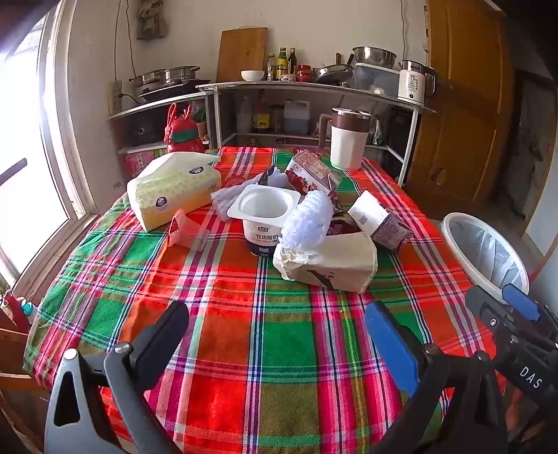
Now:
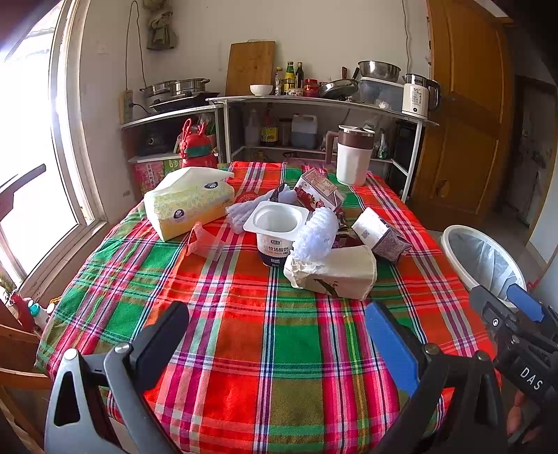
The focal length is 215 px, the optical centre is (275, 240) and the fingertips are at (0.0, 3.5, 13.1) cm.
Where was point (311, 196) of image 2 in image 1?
[304, 179]
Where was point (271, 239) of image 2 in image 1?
[258, 225]
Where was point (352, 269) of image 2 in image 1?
[350, 258]
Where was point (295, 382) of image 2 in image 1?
[287, 388]
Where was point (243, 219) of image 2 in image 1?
[229, 204]
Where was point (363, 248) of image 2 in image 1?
[361, 235]
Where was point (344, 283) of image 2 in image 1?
[340, 274]
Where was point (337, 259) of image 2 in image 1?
[332, 248]
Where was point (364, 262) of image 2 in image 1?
[363, 251]
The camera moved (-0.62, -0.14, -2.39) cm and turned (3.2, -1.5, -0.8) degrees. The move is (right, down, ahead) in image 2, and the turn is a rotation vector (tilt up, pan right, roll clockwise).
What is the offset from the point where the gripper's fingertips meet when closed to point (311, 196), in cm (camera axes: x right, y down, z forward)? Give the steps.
Same point in image 1: (304, 179)
Lens distortion: small
Without the rotation = (304, 179) rotated by (-3.2, 1.5, 0.8) degrees = (310, 192)
Disparity in y = 192 − 196 = -4 px, too small to triangulate
Estimated depth ≈ 32.3 cm
Right of the camera ≈ 5.6 cm
Down from the camera ≈ -6.7 cm
From the fingertips = (right, down, depth) − fingertips = (5.6, -6.7, 32.3) − (0.0, 3.5, 13.1) = (5.6, -10.2, 19.2) cm
If I closed now, would that point be between the fingertips? no
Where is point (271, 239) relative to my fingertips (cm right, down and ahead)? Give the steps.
Same point in image 1: (258, 225)
Lens distortion: small
Without the rotation = (258, 225) rotated by (-3.2, 1.5, 0.8) degrees = (264, 237)
Disparity in x = 264 − 271 = -7 px, too small to triangulate
Estimated depth ≈ 23.2 cm
Right of the camera = (x − centre x) × depth ÷ focal length = (271 − 275) × 23.2 ÷ 215 = -0.4 cm
Down from the camera = (y − centre y) × depth ÷ focal length = (239 − 240) × 23.2 ÷ 215 = -0.1 cm
From the fingertips = (right, down, depth) − fingertips = (-0.4, -0.1, 23.2) − (0.0, 3.5, 13.1) = (-0.4, -3.6, 10.1) cm
If I closed now, would that point be between the fingertips? no
